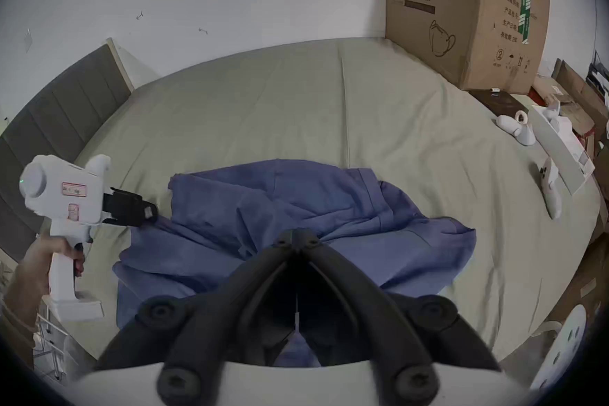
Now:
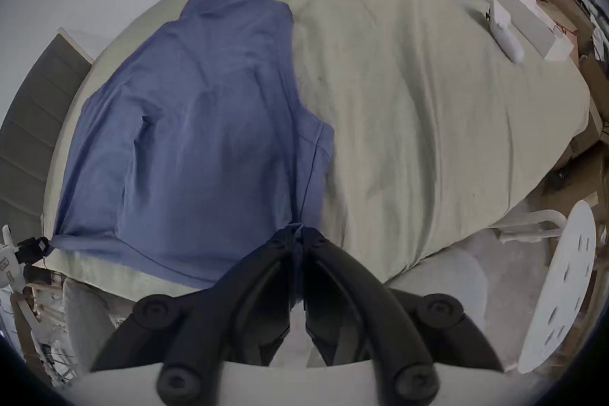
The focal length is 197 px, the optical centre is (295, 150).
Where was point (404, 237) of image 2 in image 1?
out of view
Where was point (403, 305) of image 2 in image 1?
on the gripper
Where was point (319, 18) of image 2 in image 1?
[437, 188]
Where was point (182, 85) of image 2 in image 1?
hidden
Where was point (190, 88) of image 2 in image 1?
hidden
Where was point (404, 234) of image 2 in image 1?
out of view
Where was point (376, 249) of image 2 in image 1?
out of view
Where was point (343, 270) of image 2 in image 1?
on the gripper
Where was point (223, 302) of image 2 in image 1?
on the gripper
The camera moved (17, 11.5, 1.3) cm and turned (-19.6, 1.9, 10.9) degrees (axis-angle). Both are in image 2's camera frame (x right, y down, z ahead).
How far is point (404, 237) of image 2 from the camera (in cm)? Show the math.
Match in image 1: out of view, so can't triangulate
Depth ≈ 12.1 cm
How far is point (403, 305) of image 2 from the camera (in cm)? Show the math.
Match in image 1: it moves with the camera, so can't triangulate
Depth ≈ 4.6 cm
